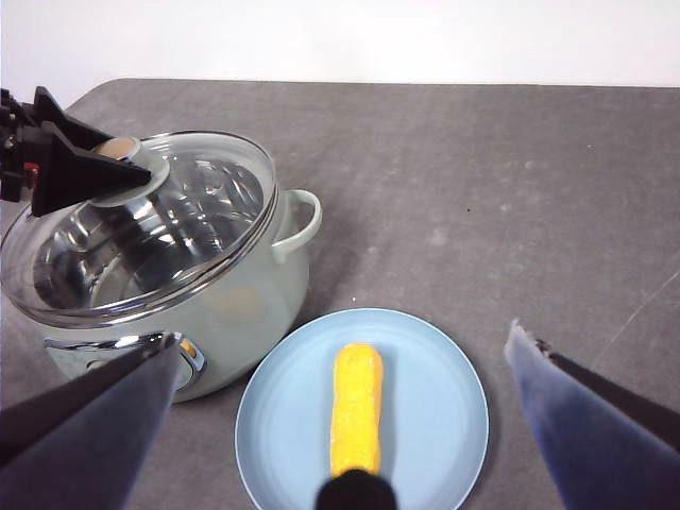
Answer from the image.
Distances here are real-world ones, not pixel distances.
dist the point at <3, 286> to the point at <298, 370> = 24.5 centimeters
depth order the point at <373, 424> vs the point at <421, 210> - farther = The point at <421, 210>
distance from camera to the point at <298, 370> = 43.4 centimeters
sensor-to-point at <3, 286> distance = 37.7 centimeters
